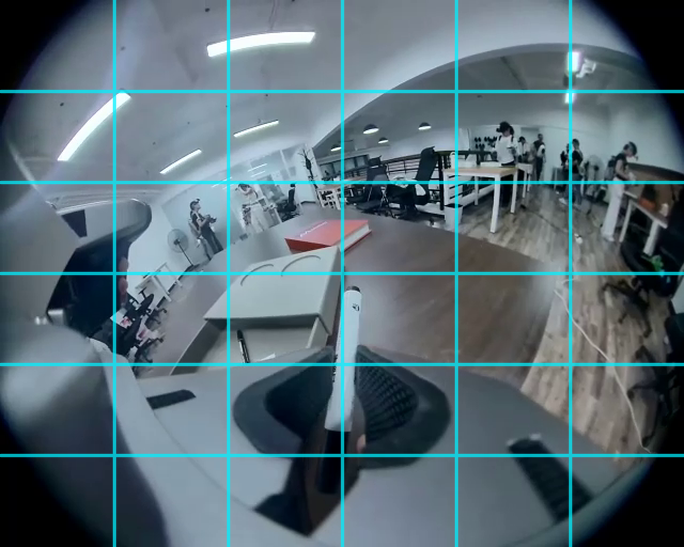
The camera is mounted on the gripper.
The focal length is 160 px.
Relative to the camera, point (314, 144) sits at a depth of 4.214 meters.
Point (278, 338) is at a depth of 0.211 meters.
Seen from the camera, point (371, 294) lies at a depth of 0.254 meters.
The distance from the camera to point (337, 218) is 0.704 meters.
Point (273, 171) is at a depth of 4.321 meters.
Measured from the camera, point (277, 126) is 3.712 meters away.
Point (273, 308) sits 0.205 meters from the camera.
